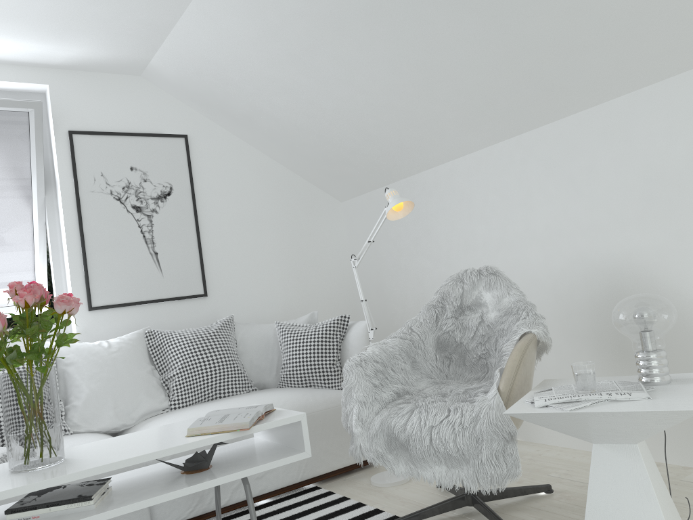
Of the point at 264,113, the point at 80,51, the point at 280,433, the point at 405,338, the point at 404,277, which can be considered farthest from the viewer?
the point at 404,277

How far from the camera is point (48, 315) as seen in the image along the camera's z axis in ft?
6.60

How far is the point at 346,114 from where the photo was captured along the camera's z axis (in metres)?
3.47

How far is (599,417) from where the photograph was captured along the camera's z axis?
163 cm

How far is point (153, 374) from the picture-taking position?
317 cm

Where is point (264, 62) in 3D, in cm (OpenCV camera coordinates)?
(-45, -108, 328)

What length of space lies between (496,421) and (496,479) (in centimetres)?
20

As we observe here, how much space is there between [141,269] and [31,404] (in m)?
1.87

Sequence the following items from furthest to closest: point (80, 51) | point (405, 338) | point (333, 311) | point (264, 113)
point (333, 311), point (264, 113), point (80, 51), point (405, 338)

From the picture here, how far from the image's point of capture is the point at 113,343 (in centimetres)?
317

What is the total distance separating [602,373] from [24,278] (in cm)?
335

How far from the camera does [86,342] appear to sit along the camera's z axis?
11.4ft

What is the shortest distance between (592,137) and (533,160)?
1.13ft

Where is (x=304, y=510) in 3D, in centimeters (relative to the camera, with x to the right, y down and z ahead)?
(-19, 111, 266)

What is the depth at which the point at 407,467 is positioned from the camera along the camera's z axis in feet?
7.07

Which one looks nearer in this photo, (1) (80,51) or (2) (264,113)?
(1) (80,51)

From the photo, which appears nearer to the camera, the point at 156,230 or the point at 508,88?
the point at 508,88

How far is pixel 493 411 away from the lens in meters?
2.01

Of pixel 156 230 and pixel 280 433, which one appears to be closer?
pixel 280 433

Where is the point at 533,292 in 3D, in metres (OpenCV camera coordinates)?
(0.98, 0.17, 3.14)

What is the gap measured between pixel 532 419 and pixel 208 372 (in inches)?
76.7

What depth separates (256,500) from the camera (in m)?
2.81

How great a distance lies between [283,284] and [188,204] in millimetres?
851
